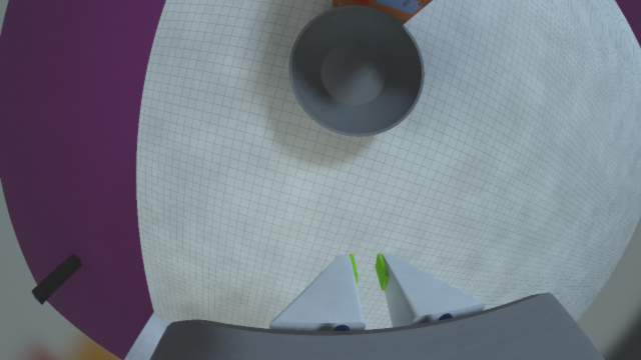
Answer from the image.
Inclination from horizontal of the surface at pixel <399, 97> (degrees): 56
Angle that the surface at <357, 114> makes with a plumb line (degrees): 37
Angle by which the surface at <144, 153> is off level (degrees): 0
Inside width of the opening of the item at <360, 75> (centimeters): 11
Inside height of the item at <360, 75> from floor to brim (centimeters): 4
